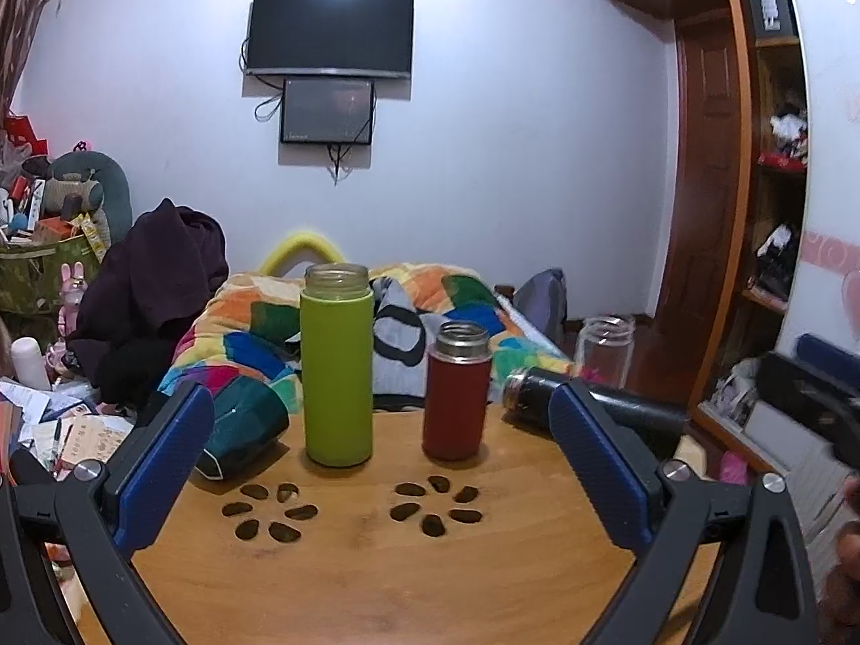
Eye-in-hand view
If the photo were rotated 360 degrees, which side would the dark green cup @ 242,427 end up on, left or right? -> left
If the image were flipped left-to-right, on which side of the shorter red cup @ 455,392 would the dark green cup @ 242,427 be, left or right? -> right
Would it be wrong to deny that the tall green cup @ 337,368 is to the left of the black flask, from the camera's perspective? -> yes
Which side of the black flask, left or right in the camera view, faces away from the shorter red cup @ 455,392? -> right
